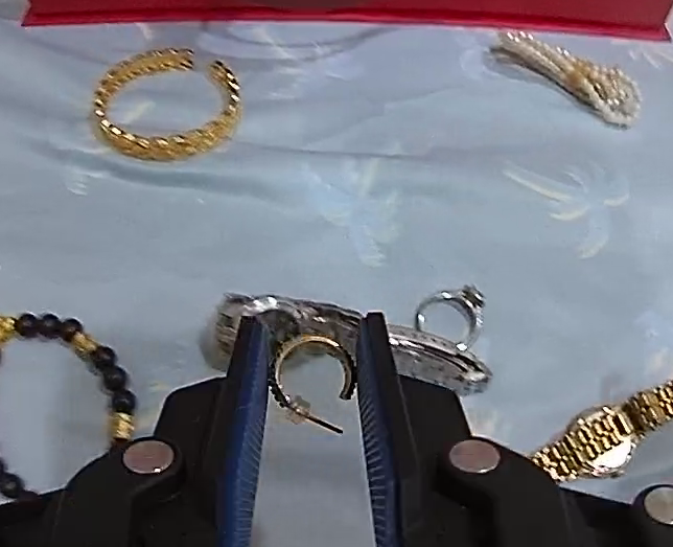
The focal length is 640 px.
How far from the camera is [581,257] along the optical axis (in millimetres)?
219

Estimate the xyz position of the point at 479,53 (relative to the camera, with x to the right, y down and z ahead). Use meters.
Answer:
(0.064, -0.096, 0.269)

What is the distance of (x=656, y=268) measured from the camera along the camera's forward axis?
0.717ft

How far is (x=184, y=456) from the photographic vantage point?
3.21 inches

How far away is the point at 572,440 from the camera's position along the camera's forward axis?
0.612ft

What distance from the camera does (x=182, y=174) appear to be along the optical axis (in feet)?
0.751

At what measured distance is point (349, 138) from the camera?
0.242m

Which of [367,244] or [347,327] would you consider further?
[367,244]

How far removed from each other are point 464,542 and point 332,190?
16.7cm

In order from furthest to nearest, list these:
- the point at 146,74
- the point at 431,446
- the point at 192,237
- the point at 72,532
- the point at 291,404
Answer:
the point at 146,74 → the point at 192,237 → the point at 291,404 → the point at 431,446 → the point at 72,532

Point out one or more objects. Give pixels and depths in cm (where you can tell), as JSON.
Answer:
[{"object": "silver watch", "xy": [430, 356], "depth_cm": 19.9}, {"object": "gold watch", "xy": [606, 424], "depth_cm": 18.9}, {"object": "silver ring", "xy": [450, 310]}, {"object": "gold twisted bangle", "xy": [167, 106]}, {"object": "gold hoop earring", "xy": [303, 378]}, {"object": "dark bead bracelet", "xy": [43, 392]}]

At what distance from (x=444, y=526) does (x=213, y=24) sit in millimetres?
252

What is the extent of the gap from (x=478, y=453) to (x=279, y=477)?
0.111 m

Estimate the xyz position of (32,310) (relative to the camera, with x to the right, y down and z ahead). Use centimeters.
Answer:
(-10.2, 1.5, 20.1)

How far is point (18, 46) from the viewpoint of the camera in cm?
26.0

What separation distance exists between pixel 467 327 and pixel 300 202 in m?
0.072

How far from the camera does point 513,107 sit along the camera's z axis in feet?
0.831

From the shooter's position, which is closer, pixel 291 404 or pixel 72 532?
pixel 72 532
